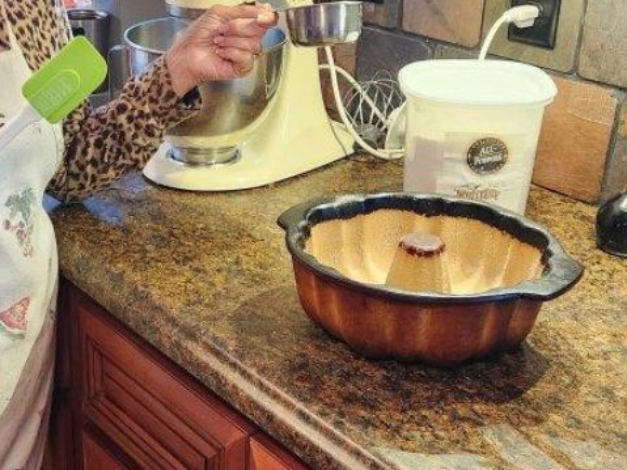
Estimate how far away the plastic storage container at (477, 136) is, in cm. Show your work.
Edges: (400, 91), (557, 91)
Actual size ≈ 19.2 cm
Size in pixels = 557 - 400 = 157 px
Focal length ≈ 940 px
Depth = focal length * actual size / size in pixels = 940 * 19.2 / 157 = 115.0 cm
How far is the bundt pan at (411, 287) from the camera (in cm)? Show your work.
Edges: (284, 241), (584, 272)
Actual size ≈ 29.6 cm
Size in pixels = sqrt((584 - 284)^2 + (272 - 241)^2) = 302 px
Depth = focal length * actual size / size in pixels = 940 * 29.6 / 302 = 92.1 cm
